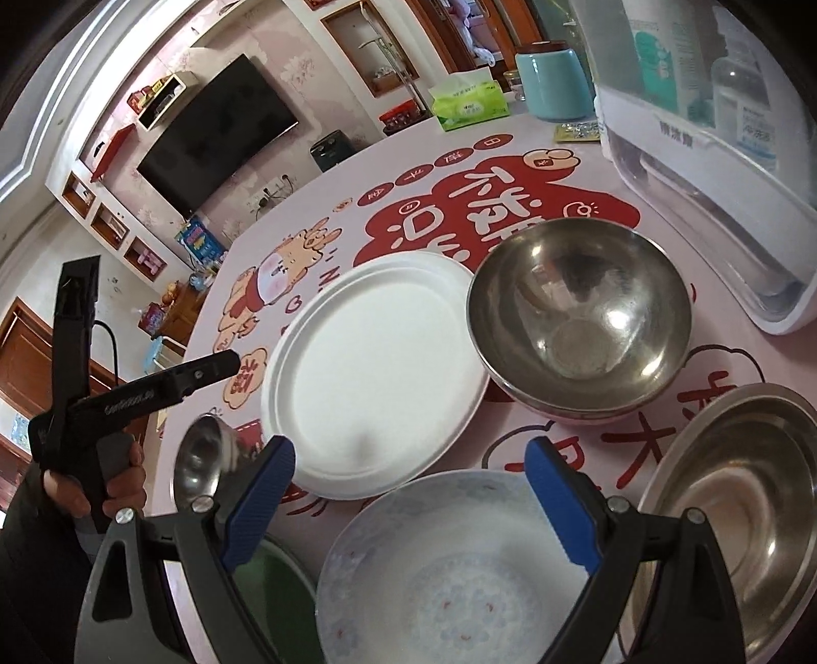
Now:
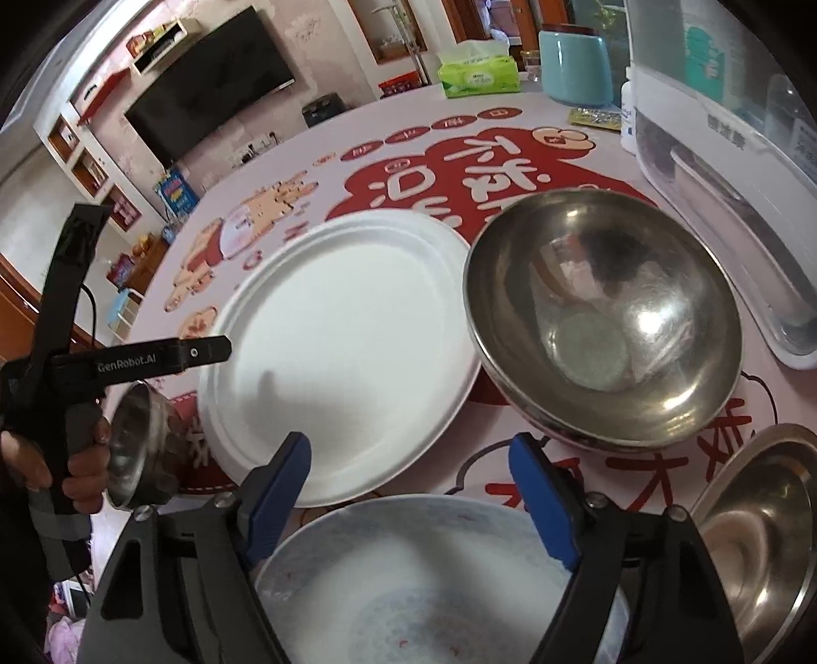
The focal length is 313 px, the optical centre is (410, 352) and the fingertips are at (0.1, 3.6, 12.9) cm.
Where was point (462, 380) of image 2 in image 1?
[477, 385]
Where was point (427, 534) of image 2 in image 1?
[460, 505]
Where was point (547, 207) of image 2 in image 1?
[525, 241]
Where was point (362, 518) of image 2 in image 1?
[408, 497]
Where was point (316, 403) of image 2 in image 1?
[363, 417]
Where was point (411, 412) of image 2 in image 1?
[438, 413]
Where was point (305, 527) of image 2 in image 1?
[363, 511]
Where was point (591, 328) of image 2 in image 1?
[575, 331]
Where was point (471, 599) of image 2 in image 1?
[500, 558]
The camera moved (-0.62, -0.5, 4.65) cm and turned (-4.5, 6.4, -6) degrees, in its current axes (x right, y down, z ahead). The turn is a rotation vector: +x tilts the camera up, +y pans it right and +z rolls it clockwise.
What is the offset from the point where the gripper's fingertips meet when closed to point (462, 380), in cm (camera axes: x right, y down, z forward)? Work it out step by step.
Same point in image 1: (477, 385)
Lens distortion: too large to triangulate
Depth: about 14.8 cm
Right of the camera = (x - centre x) * depth / focal length = (462 - 410) * 14.8 / 313 = 2.5 cm
Down from the camera = (y - centre y) * depth / focal length = (380 - 352) * 14.8 / 313 = 1.3 cm
From the fingertips = (right, down, depth) - fingertips = (2.5, 1.3, 14.8) - (0.1, 3.6, 12.9) = (2.4, -2.3, 1.9) cm
Is that point where the fingertips would close? no
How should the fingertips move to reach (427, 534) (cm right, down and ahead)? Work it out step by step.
Same point in image 1: (460, 505)
Lens distortion: large, but it mostly cancels out here
Corrected for the turn = (460, 505) rotated by (4.5, -6.4, 6) degrees = (409, 477)
Parallax in y = 477 - 534 = -57 px
Pixels from centre = 477 - 352 = 125 px
Depth = (focal length * move down - pixels from centre * move ahead) / parallax = (313 * (-0.5) - 125 * 4.65) / (-57) = (-156.5 - 581.25) / (-57) = -737.75 / (-57) = 12.9 cm
Right of the camera: about 0.8 cm
Down from the camera: about 8.6 cm
From the fingertips = (right, down, depth) - fingertips = (0.8, 8.6, 12.9) - (0.1, 3.6, 12.9) = (0.7, 5.0, 0.0) cm
Is that point where the fingertips would close? no
